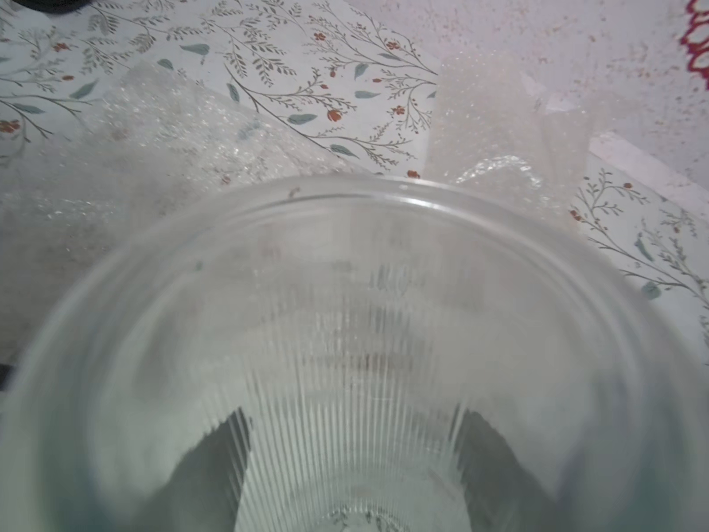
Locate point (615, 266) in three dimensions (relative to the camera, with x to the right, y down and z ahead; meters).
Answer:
(0.249, 0.000, 0.285)

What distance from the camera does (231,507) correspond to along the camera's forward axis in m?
0.07

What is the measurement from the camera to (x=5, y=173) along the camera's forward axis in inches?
9.61

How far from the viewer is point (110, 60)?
30.9 centimetres

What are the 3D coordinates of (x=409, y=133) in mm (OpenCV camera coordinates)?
(59, -135, 323)

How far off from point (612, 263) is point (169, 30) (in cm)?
52.8

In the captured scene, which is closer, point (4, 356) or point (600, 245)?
point (4, 356)

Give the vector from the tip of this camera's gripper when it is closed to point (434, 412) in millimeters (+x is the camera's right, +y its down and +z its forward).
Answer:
(28, -1, 10)

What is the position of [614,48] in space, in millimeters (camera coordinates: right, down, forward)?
(272, -213, 307)

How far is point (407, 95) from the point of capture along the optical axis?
0.34 meters

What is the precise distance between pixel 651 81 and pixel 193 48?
0.50 m

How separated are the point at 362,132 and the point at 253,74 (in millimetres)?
139

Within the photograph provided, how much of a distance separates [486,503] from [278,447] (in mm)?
69

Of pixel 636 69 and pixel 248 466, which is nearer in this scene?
pixel 248 466

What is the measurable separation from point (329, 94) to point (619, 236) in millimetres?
334

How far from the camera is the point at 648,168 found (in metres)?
0.34

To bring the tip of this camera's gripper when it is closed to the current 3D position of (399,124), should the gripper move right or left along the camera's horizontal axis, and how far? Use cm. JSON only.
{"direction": "right", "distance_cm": 4.9}

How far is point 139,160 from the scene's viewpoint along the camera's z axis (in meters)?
0.27

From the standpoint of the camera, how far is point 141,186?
25.6 cm

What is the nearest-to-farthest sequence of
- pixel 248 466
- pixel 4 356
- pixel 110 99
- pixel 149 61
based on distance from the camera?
pixel 248 466, pixel 4 356, pixel 110 99, pixel 149 61

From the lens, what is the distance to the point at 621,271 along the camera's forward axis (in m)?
0.28

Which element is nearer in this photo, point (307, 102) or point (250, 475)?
point (250, 475)

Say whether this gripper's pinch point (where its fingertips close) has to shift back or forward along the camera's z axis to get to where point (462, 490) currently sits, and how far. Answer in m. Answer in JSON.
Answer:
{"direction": "back", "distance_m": 0.022}

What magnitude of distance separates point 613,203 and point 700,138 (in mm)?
112

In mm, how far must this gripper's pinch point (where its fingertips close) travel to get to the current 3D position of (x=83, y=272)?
243

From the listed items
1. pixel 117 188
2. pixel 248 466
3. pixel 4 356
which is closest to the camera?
pixel 248 466

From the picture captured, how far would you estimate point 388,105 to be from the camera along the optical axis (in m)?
0.34
